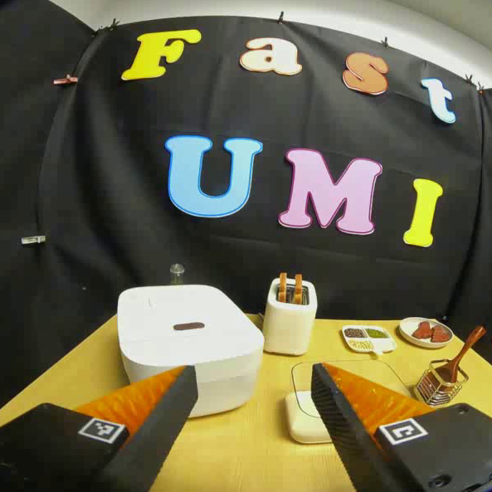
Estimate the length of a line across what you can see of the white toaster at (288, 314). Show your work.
Physical span ≈ 12.4 cm
Opposite edges: (265, 310), (315, 319)
Span in the image = √((315 - 265)² + (319 - 310)²) = 51 px
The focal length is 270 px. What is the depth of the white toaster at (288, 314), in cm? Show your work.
Depth = focal length × physical span / span in the image = 270 × 12.4 / 51 = 65.6 cm
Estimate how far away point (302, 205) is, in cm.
86.9
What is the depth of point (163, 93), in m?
0.763
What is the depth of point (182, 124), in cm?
79.8
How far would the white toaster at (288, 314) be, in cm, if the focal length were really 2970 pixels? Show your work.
Depth = focal length × physical span / span in the image = 2970 × 12.4 / 51 = 722.1 cm
